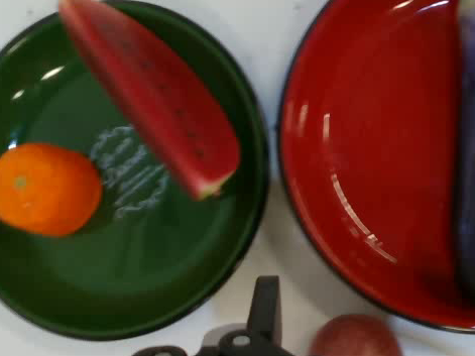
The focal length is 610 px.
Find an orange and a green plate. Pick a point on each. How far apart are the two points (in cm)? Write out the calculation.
Orange: pixel (43, 189), depth ≈ 37.9 cm
Green plate: pixel (130, 291), depth ≈ 41.6 cm
Offset across the image ≈ 8.2 cm
Depth offset = 41.6 - 37.9 = 3.7 cm
Distance = sqrt(offset across the image^2 + depth offset^2) = sqrt(8.2^2 + 3.7^2) = 9.0 cm
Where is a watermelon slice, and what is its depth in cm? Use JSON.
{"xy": [150, 95], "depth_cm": 34.5}
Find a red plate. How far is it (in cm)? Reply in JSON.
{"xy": [381, 145], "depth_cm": 40.5}
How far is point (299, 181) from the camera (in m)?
0.387
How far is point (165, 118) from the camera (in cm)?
34.4
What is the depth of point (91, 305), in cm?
41.5
